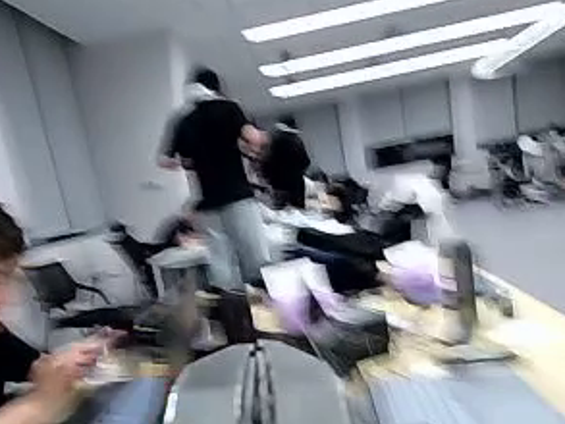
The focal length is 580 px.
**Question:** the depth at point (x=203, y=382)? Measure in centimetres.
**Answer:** About 8.2 centimetres from the camera.

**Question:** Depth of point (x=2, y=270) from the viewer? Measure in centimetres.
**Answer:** Roughly 103.3 centimetres from the viewpoint.

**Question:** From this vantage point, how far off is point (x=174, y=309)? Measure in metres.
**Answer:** Looks like 1.047 metres.

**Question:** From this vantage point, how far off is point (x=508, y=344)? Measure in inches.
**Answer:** Roughly 41.1 inches.

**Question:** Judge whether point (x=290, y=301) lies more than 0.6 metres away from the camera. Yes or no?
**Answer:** Yes

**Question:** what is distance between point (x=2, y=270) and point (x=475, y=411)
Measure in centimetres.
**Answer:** Close to 82.9 centimetres.

